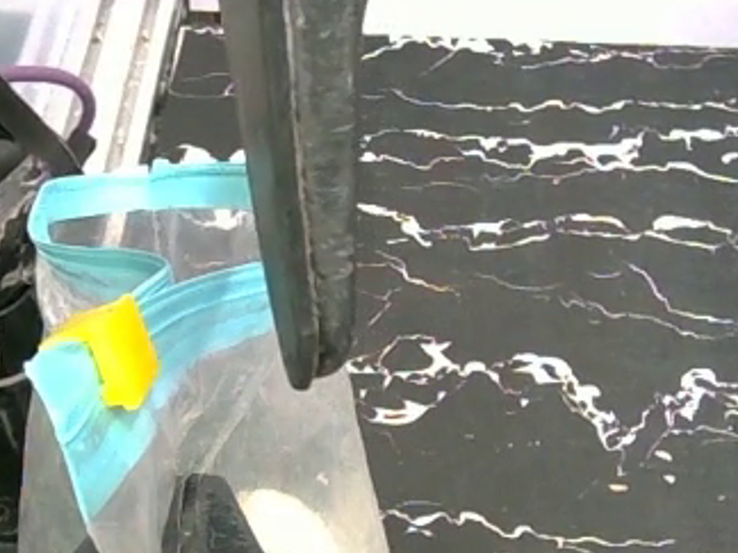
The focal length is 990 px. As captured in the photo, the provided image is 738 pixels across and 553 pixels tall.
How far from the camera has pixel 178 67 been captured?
1.997ft

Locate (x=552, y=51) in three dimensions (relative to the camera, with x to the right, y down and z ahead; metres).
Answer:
(0.108, -0.135, 0.638)

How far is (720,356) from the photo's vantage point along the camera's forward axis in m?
0.50

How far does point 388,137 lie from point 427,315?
12.7cm

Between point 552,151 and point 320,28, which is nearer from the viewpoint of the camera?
point 320,28

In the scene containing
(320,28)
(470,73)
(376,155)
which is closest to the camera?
(320,28)

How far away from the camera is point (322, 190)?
4.04 inches

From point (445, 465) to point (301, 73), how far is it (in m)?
0.36

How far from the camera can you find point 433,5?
64.9 cm

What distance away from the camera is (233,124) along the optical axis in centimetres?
57.9

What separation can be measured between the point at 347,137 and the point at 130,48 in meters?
0.55

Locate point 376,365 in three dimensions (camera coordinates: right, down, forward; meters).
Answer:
(0.002, 0.043, 0.478)

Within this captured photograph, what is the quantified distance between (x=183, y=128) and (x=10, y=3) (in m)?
0.17

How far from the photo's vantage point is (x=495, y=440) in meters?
0.46

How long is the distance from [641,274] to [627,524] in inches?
5.66

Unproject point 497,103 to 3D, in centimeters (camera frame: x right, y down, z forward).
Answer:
(7.2, -9.9, 60.5)

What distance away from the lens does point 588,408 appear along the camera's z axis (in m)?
0.47

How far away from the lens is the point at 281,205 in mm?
106

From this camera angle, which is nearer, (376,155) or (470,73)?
(376,155)

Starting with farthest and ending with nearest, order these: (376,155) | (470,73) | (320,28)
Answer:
(470,73)
(376,155)
(320,28)

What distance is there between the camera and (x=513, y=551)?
16.65 inches

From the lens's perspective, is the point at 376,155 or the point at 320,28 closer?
the point at 320,28

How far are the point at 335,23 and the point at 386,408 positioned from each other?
37.5 cm
